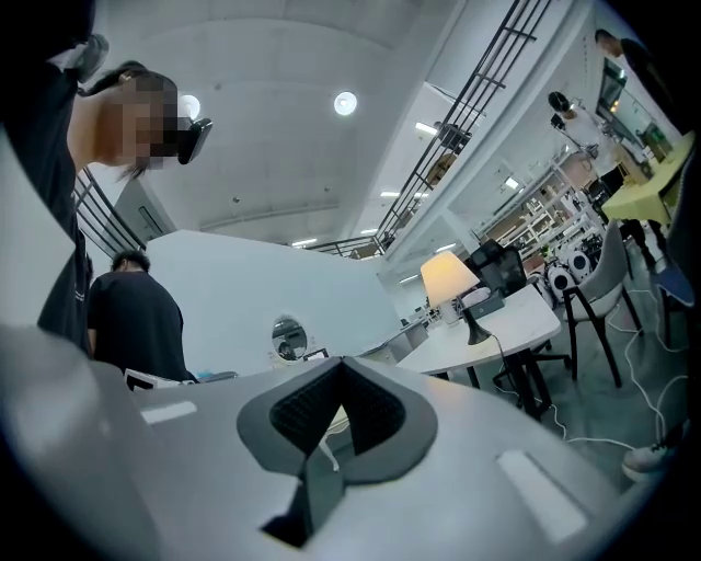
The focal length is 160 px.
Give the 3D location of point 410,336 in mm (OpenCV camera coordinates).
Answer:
(898, 864, 2183)

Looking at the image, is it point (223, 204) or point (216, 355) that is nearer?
point (216, 355)

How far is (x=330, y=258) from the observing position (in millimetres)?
2853

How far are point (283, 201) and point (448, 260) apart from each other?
5.915 metres

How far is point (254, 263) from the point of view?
2.349 metres

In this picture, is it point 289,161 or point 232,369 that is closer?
point 232,369

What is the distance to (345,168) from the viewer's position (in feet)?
16.048

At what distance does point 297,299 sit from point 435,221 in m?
3.438

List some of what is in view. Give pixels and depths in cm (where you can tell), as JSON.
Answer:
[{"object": "chair", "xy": [598, 288]}, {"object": "lamp", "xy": [449, 282], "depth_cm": 53.0}]

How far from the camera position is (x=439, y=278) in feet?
1.838

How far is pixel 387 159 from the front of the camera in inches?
181.45

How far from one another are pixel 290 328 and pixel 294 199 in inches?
187.69

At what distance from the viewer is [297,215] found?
5901 millimetres

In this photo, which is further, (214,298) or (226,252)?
(226,252)

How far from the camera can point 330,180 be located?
202.90 inches

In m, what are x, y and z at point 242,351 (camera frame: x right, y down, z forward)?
(-1.296, 0.940, 1.768)

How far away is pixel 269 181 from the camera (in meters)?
4.459

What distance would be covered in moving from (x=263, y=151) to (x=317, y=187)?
210.1cm
